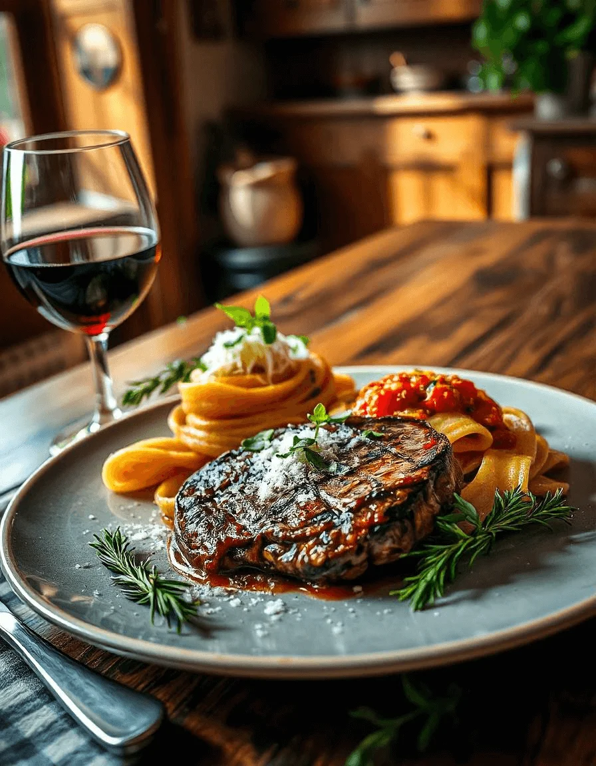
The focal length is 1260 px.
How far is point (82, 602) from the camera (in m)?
0.515
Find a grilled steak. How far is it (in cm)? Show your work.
Position in the image: (317, 502)
Edges: (175, 534), (459, 469)
Size in pixels = √((459 - 175)² + (534 - 469)²) = 291 px
Actual size ≈ 12.5 cm
Distance = focal length × actual size / size in pixels = 1260 × 12.5 / 291 = 54.1 cm
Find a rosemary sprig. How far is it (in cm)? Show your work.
Position in the image: (475, 540)
Edges: (390, 592), (559, 489)
Size in pixels = √((559 - 390)² + (592 - 489)²) = 198 px
Actual size ≈ 8.3 cm
Distance = focal length × actual size / size in pixels = 1260 × 8.3 / 198 = 52.8 cm
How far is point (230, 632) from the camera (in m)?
0.494
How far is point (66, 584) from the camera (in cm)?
52.9
